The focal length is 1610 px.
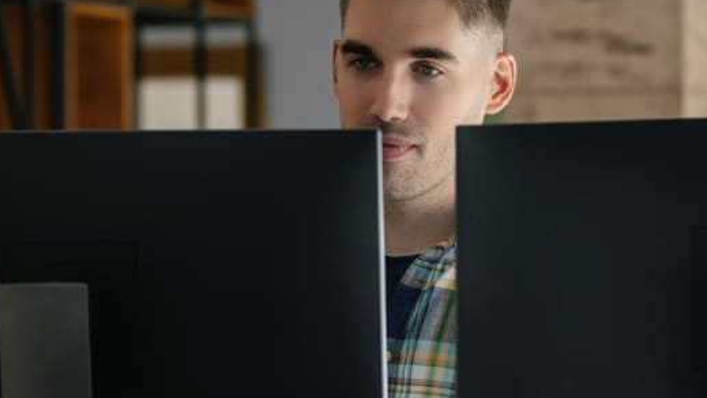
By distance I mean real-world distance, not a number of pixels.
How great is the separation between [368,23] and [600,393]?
66 cm

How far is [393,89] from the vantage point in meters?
1.92

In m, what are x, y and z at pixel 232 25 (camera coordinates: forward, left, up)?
(6.04, 0.45, 0.64)

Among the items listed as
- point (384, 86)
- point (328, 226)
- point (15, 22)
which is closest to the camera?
point (328, 226)

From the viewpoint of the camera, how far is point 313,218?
1.42 m

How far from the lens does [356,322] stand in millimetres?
1428

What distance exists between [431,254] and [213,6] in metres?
4.09

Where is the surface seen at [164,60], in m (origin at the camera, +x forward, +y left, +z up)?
(7.62, 0.89, 0.65)

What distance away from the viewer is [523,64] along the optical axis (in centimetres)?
391

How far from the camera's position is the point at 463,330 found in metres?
1.42

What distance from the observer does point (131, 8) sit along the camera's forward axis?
5.49 m

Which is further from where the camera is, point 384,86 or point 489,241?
point 384,86

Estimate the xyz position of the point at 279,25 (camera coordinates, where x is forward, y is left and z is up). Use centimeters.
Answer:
(740, 33, 79)

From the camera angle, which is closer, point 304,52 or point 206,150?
point 206,150

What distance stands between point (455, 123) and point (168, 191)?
613mm

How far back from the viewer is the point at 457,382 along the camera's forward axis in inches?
55.7

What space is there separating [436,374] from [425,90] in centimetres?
34

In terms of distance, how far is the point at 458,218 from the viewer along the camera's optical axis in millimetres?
1426

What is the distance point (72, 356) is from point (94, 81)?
4174 millimetres

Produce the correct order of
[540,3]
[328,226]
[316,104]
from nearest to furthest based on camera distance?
[328,226] < [540,3] < [316,104]

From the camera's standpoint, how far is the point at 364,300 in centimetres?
143

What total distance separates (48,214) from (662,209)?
1.83 feet

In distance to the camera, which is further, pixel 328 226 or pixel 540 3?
pixel 540 3
